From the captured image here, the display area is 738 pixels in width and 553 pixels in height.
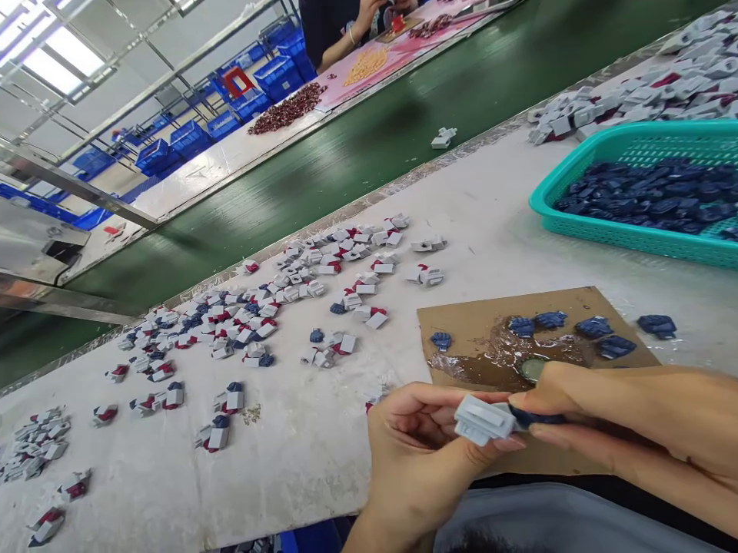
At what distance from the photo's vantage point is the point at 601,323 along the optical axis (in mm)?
239

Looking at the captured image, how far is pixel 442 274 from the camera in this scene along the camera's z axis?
11.47 inches

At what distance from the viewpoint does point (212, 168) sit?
728 mm

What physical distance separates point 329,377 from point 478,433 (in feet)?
0.604

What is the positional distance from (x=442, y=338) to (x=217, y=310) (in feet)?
1.051

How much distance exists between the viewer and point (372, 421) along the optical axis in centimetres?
16.1

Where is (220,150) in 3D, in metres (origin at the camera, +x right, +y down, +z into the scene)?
(-0.544, -0.617, 0.816)

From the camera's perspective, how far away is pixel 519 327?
0.248 m

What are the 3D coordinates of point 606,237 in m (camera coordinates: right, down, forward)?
(0.214, -0.047, 0.270)

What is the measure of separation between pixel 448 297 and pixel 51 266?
51.85 inches

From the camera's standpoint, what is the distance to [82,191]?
50.4 centimetres

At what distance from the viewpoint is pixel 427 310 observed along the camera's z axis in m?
0.289

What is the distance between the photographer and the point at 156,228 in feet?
2.143

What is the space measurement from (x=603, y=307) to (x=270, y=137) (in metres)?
0.894

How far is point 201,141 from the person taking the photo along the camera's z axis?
100.80 inches

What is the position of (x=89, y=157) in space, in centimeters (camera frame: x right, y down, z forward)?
(-579.9, -332.2, 414.0)

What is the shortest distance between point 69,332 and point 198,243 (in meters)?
0.439

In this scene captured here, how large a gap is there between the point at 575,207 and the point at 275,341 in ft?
1.312
